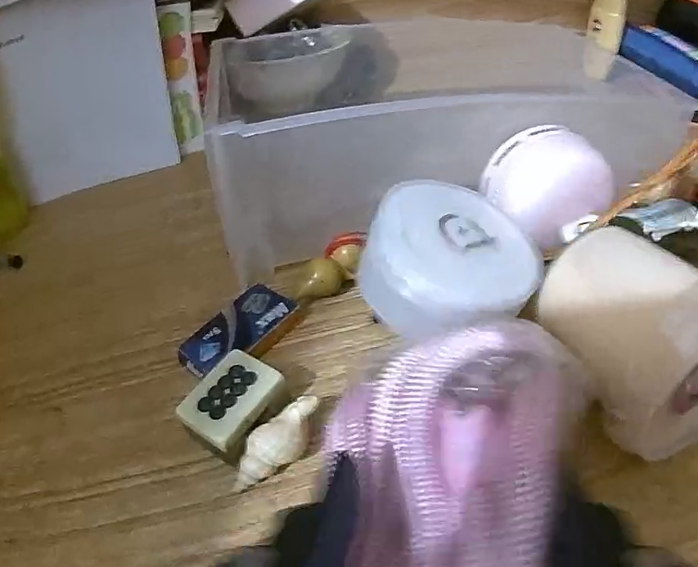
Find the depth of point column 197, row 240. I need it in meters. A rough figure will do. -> About 0.26 meters
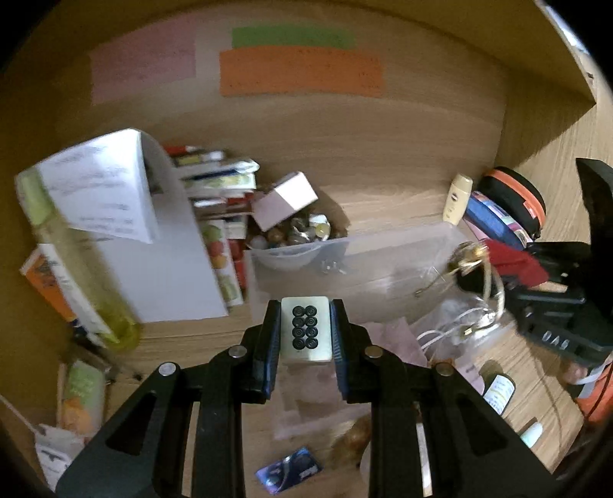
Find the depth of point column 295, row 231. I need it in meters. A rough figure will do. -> About 0.26 meters
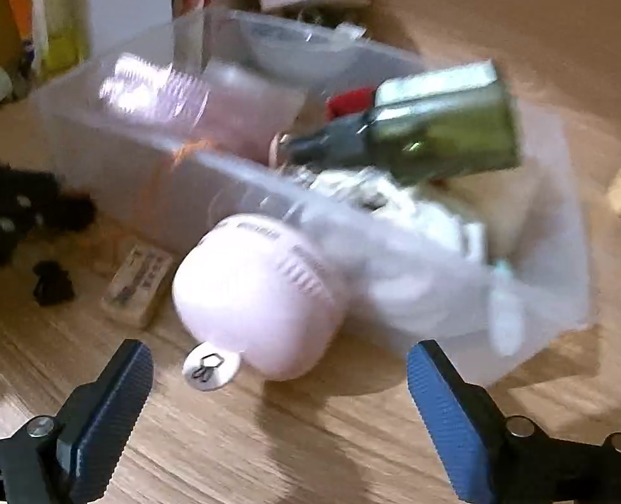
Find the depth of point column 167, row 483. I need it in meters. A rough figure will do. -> About 0.12 meters
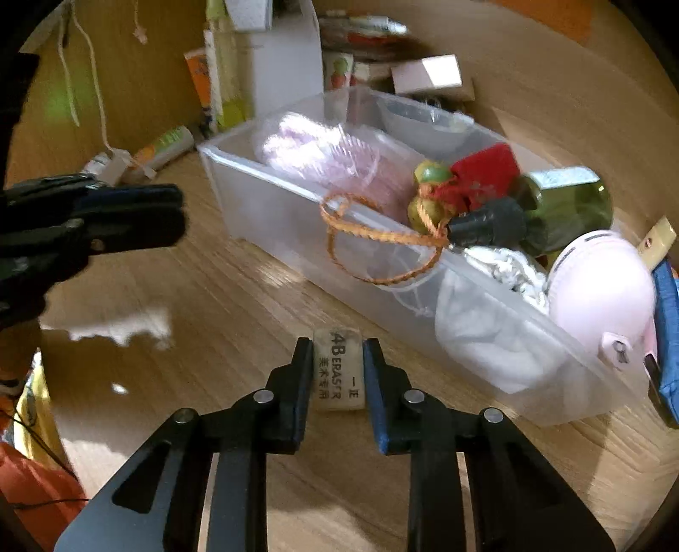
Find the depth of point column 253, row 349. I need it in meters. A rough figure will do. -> About 0.13 meters
